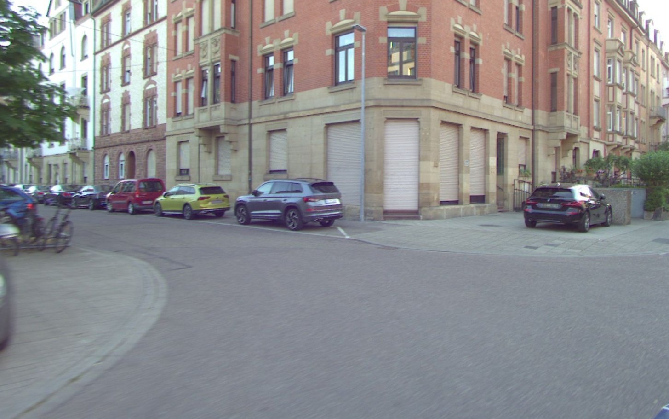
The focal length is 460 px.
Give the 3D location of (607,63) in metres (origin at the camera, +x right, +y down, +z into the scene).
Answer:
(20.55, -10.60, 35.00)

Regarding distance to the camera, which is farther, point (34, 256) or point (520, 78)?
point (520, 78)

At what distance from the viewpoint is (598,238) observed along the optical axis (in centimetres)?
1252

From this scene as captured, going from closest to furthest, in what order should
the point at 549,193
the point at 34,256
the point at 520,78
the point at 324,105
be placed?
the point at 34,256 < the point at 549,193 < the point at 324,105 < the point at 520,78

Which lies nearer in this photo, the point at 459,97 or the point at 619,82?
the point at 459,97

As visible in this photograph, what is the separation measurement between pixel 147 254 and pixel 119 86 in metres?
27.3

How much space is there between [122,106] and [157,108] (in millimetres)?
5465

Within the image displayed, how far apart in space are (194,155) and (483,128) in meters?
15.7

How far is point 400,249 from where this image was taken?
11.1 meters

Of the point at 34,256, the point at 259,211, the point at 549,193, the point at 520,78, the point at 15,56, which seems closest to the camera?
the point at 34,256

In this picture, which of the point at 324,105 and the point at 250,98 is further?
the point at 250,98

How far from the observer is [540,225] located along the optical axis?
15402mm

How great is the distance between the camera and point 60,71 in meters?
40.1

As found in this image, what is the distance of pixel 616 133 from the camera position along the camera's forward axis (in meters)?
35.7

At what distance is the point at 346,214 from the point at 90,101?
28.5 meters

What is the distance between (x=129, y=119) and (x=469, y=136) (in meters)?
23.6

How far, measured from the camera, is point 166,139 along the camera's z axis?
28.0 m

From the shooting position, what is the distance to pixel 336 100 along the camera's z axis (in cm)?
1863

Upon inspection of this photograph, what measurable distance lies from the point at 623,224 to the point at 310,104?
1253 centimetres

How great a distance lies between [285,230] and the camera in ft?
49.5

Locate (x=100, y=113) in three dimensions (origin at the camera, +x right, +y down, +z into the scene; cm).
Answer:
(-1855, -732, 3496)

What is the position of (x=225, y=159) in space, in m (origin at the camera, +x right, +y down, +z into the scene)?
(-5.89, -2.59, 24.10)

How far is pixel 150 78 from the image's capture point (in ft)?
95.9
